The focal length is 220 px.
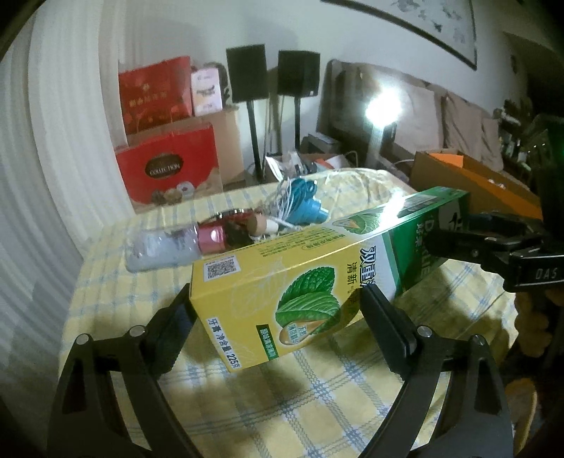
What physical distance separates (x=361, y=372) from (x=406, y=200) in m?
0.14

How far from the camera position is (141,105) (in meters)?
0.46

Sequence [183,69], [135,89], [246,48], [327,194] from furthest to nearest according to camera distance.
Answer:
[246,48] → [183,69] → [135,89] → [327,194]

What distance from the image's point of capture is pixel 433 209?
0.12 meters

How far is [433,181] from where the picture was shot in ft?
1.16

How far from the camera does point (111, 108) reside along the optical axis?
0.41 m

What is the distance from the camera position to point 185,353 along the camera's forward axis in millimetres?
148

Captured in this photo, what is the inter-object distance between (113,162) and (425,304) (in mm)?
613

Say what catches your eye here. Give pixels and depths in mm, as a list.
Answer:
- yellow checked tablecloth (317,405): 117 mm
- pink cap (212,239): 228 mm
- long toothpaste box (300,254): 102 mm

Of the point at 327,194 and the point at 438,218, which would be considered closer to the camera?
the point at 438,218

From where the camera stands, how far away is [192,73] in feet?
1.69

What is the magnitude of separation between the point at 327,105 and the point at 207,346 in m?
1.17

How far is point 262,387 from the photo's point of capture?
0.13 m

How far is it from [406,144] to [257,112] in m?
0.74

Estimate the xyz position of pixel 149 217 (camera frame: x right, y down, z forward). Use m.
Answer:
(-0.208, -0.016, 0.302)

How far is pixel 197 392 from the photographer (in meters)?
0.12

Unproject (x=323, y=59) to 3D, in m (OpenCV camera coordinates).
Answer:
(0.226, -0.874, 0.868)

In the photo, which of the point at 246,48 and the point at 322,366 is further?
the point at 246,48
